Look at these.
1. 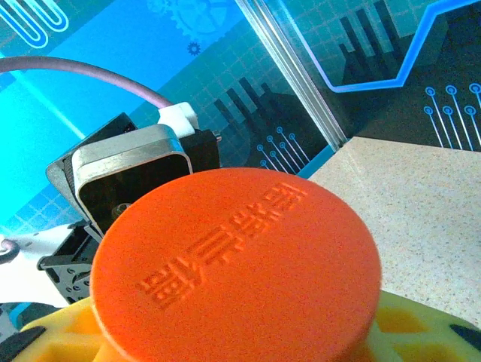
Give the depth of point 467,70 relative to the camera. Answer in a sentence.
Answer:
From the lens, point 467,70 is about 419 millimetres away.
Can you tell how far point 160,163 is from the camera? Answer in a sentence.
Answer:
The distance from the camera to point 160,163 is 108 millimetres.
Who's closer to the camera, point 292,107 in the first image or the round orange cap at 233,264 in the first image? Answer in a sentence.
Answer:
Looking at point 292,107 in the first image and the round orange cap at 233,264 in the first image, what sits nearer the lens is the round orange cap at 233,264 in the first image.
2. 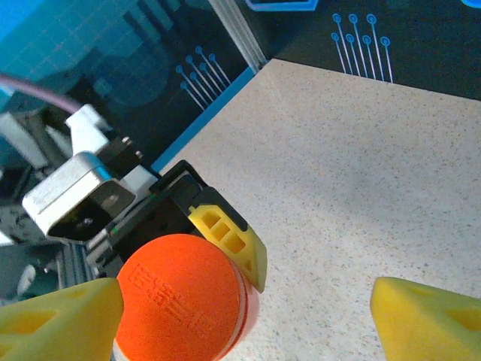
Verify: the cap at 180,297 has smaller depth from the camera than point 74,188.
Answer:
yes
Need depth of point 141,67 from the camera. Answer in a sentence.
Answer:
The range from the camera to point 141,67 is 720 millimetres.
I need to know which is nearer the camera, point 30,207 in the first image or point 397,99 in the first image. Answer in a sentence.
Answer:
Weighing point 30,207 in the first image against point 397,99 in the first image for camera distance, the nearer is point 397,99 in the first image.
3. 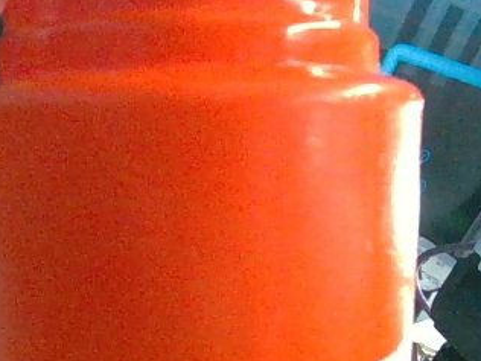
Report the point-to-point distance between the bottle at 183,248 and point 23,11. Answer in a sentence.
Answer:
The actual distance between the bottle at 183,248 and point 23,11 is close to 27 millimetres.
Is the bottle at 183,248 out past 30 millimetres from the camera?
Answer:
yes
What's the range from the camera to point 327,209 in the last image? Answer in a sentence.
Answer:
The distance from the camera to point 327,209 in the last image is 52 millimetres.
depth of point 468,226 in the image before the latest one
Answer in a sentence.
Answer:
From the lens, point 468,226 in the image before the latest one is about 350 millimetres away.
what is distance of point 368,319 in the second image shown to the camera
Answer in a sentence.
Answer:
Point 368,319 in the second image shown sits 350 millimetres from the camera.
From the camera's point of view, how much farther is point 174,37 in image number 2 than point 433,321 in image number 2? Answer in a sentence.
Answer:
How much farther point 174,37 in image number 2 is than point 433,321 in image number 2 from the camera: 666 millimetres.
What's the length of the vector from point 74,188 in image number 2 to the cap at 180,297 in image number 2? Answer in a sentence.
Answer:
The segment joining point 74,188 in image number 2 and the cap at 180,297 in image number 2 has a length of 78 millimetres.
